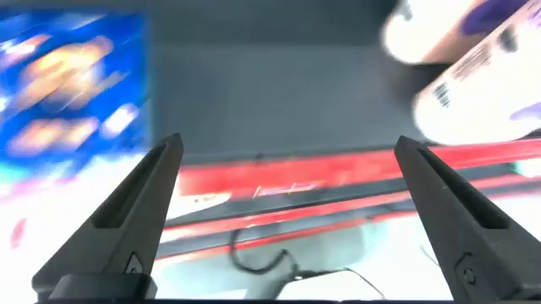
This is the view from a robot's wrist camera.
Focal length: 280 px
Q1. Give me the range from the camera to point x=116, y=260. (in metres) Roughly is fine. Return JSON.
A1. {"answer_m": 0.07}

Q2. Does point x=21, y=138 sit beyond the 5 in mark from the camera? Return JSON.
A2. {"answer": true}

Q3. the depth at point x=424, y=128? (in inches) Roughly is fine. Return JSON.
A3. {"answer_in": 13}

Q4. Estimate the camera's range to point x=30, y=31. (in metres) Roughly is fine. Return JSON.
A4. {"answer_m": 0.24}

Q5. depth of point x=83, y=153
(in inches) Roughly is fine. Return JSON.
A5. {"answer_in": 8}

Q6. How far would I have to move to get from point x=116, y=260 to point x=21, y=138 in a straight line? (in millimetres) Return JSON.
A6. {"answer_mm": 202}

